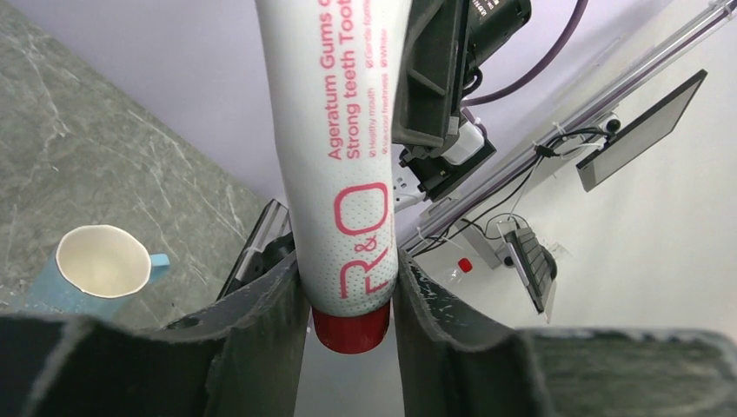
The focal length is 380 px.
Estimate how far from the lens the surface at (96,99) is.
Its depth is about 0.648 m.
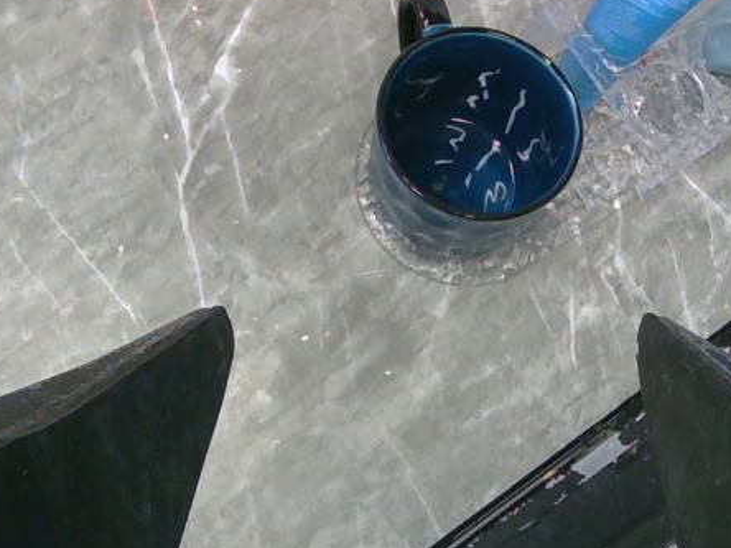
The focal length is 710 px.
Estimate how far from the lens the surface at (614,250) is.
Its depth is about 0.380 m.
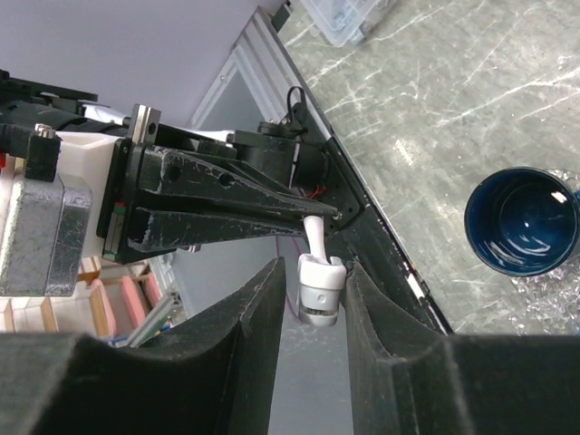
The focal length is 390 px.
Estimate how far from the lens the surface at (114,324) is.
Its depth is about 2.344 m.
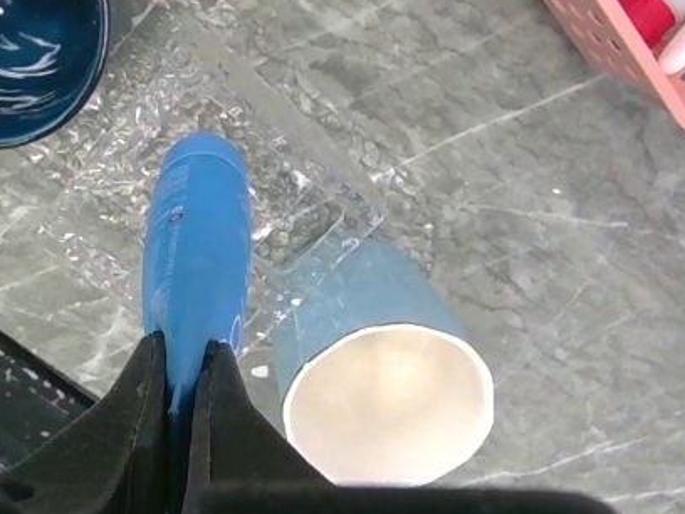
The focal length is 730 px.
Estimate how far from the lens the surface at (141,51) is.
Its depth is about 0.320 m.
